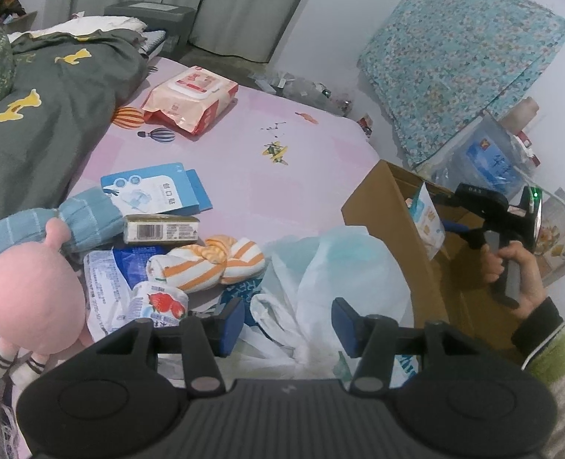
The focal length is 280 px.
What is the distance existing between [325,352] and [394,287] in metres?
0.097

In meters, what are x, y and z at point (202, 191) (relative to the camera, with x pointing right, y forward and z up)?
(-0.104, 0.349, 0.050)

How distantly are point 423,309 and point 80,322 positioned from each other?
12.77 inches

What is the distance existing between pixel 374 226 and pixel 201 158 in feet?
0.893

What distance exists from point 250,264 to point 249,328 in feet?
0.228

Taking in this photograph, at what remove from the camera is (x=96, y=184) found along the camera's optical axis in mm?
287

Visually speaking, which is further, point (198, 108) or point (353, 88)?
point (353, 88)

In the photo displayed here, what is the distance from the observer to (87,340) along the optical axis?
0.183 m

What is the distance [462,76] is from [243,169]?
4.133ft

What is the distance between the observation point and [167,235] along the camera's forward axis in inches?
9.48

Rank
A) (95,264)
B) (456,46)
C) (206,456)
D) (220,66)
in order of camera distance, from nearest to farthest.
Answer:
1. (206,456)
2. (95,264)
3. (456,46)
4. (220,66)

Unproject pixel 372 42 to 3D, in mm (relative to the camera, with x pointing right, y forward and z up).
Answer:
(650, 1606, 1382)

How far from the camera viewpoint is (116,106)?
36.4cm

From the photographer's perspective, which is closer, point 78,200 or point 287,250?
point 78,200

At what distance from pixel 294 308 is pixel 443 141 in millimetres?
1248

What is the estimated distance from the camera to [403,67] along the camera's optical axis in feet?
4.412

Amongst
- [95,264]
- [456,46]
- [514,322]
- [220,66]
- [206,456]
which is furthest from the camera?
[220,66]

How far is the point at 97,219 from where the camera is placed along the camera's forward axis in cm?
21.3

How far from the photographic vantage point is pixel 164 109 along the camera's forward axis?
38.7 centimetres

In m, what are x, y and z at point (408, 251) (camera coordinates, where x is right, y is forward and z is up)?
(0.146, 0.296, -0.025)

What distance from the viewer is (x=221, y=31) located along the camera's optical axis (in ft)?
5.873

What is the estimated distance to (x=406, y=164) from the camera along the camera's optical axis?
4.390 feet

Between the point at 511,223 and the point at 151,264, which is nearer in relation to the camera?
the point at 151,264
